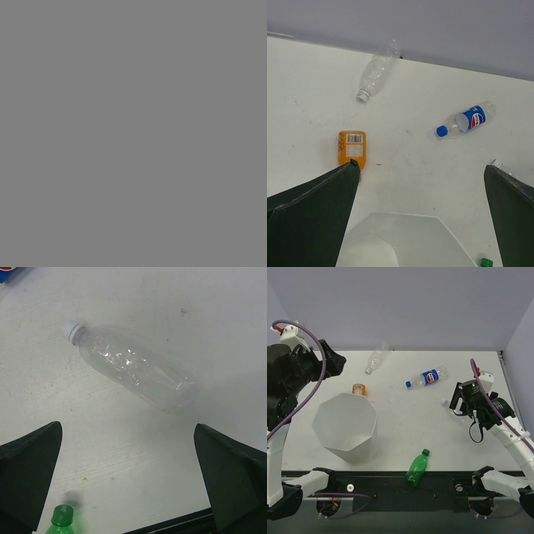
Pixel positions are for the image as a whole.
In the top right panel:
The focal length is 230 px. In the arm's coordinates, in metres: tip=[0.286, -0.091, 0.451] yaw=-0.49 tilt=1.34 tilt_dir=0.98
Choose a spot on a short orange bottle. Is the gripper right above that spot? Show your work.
Short orange bottle: pixel (351, 147)
Going straight down, the gripper lands at: (352, 224)
Error right in the picture ≈ -0.030 m
Error up in the picture ≈ 0.156 m
Picture right, in the arm's axes = (cos(yaw), sin(yaw)) = (cos(-0.49), sin(-0.49)) = (0.882, -0.471)
Picture up, in the arm's axes = (-sin(yaw), cos(yaw)) = (0.471, 0.882)
Move = error right * picture right + error up * picture up = -0.030 * (0.882, -0.471) + 0.156 * (0.471, 0.882) = (0.047, 0.152) m
Goal = tip + move = (0.286, -0.091) + (0.047, 0.152) = (0.333, 0.061) m
Distance to move = sqrt(0.047^2 + 0.152^2) = 0.159 m
Lined up (within 0.02 m)? 0.159 >= 0.02, so no
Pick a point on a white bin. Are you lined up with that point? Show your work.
White bin: pixel (418, 230)
Going straight down, the gripper lands at: (352, 224)
Error right in the picture ≈ 0.084 m
Error up in the picture ≈ -0.021 m
Picture right, in the arm's axes = (cos(yaw), sin(yaw)) = (cos(-0.49), sin(-0.49)) = (0.882, -0.471)
Picture up, in the arm's axes = (-sin(yaw), cos(yaw)) = (0.471, 0.882)
Move = error right * picture right + error up * picture up = 0.084 * (0.882, -0.471) + (-0.021) * (0.471, 0.882) = (0.064, -0.058) m
Goal = tip + move = (0.286, -0.091) + (0.064, -0.058) = (0.350, -0.149) m
Distance to move = sqrt(0.064^2 + (-0.058)^2) = 0.086 m
Lined up (within 0.02 m)? 0.086 >= 0.02, so no
